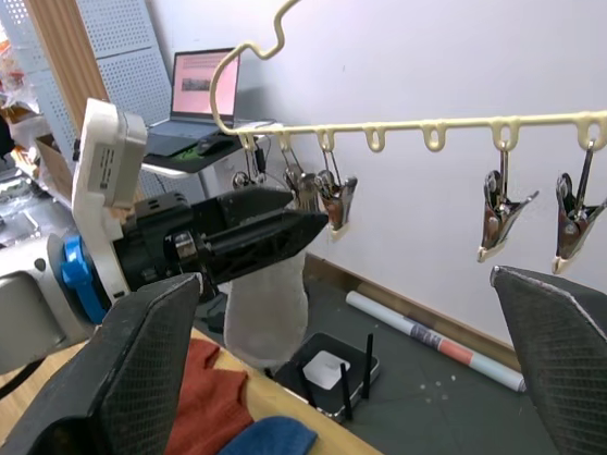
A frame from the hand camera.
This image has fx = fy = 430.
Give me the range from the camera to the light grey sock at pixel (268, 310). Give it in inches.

I'd say 13.0 in.

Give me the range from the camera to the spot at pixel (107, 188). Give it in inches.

I'd say 7.5 in.

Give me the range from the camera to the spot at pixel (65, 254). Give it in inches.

I'd say 8.6 in.

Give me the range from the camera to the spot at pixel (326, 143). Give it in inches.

I'd say 9.9 in.

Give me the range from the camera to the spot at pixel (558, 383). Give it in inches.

I'd say 3.0 in.

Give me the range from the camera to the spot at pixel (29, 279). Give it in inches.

I'd say 8.0 in.

